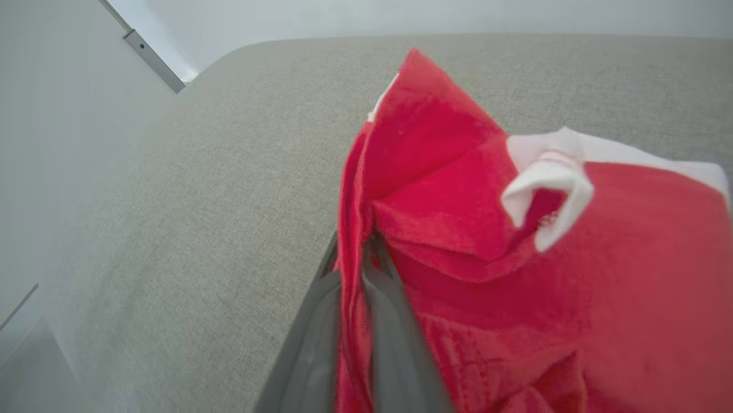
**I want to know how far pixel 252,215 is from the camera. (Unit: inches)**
~8.8 inches

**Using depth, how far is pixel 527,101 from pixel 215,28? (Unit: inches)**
~33.1 inches

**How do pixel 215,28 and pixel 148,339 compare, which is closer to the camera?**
pixel 148,339

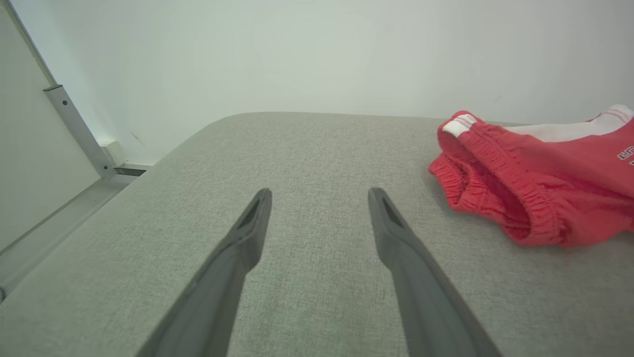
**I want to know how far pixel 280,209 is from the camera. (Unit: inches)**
~9.5 inches

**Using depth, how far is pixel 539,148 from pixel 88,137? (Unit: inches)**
~44.7 inches

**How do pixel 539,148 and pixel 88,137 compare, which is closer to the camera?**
pixel 539,148

